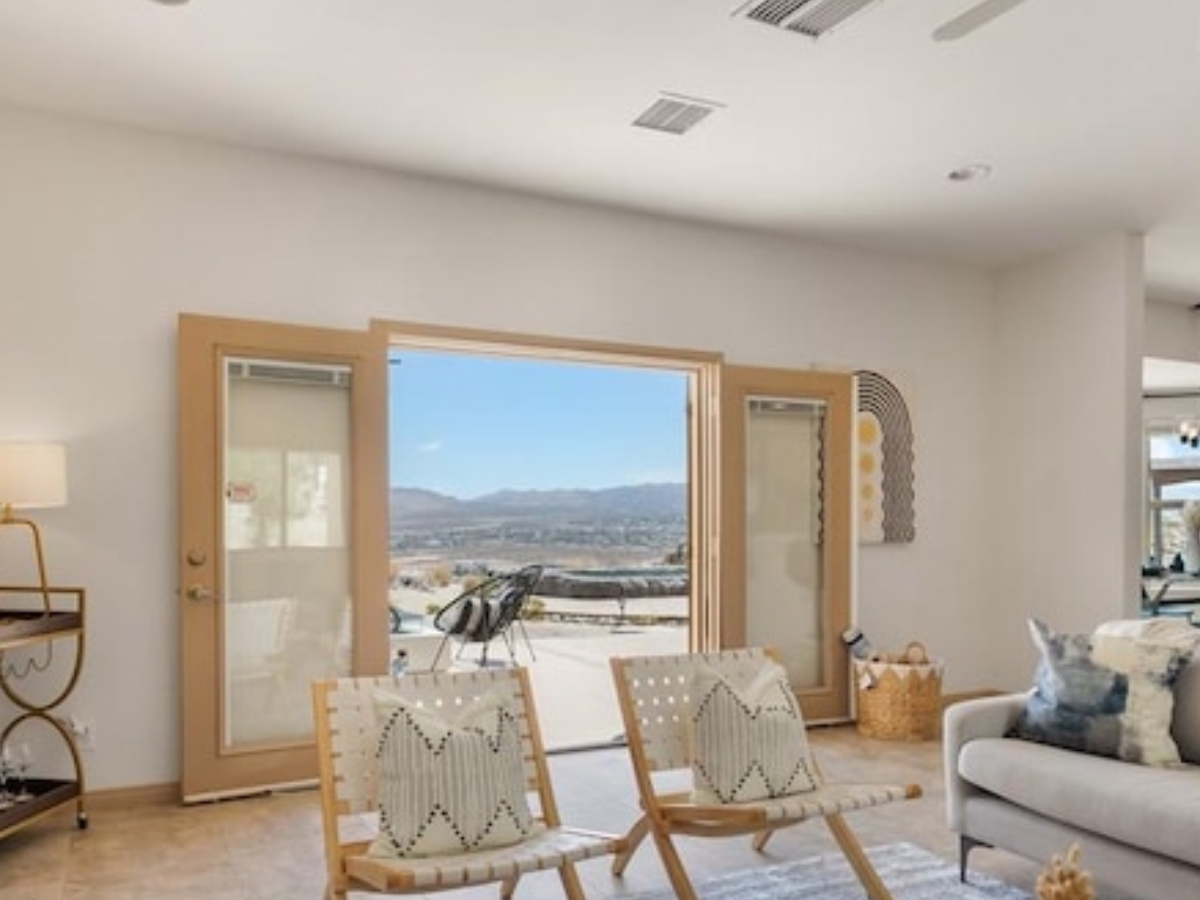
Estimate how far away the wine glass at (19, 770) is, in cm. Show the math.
Endpoints: (17, 743), (27, 799)
Real size ≈ 21.9 cm
Size in the image = √((27 − 17)² + (799 − 743)²) = 57 px
Focal length ≈ 930 px
Distance = focal length × real size ÷ size in the image = 930 × 21.9 ÷ 57 = 357.3 cm
